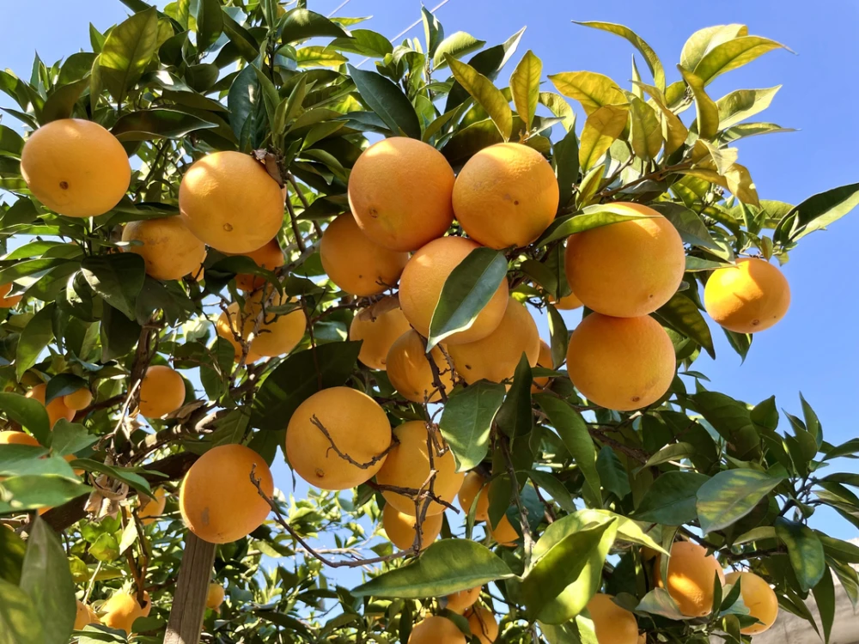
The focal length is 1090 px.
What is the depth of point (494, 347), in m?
0.773
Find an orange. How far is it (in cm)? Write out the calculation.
Pixel: (626, 264)
Opposite edges: (568, 282), (682, 246)
Span in pixels = √((682 - 568)² + (282 - 246)²) = 120 px
Actual span ≈ 8.0 cm
Depth = focal length · actual span / span in pixels = 1090 · 8.0 / 120 = 72.7 cm
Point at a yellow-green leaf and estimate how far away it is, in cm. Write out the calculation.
Pixel: (484, 94)
Opposite edges: (449, 54), (512, 131)
Span in pixels = √((512 - 449)² + (131 - 54)²) = 99 px
Actual span ≈ 7.1 cm
Depth = focal length · actual span / span in pixels = 1090 · 7.1 / 99 = 78.2 cm
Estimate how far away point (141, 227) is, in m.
0.918
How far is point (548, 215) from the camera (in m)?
0.734
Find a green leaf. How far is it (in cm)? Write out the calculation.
Pixel: (439, 572)
Opposite edges: (351, 592), (499, 558)
Span in pixels = √((499 - 351)² + (592 - 558)²) = 152 px
Actual span ≈ 8.9 cm
Depth = focal length · actual span / span in pixels = 1090 · 8.9 / 152 = 63.8 cm
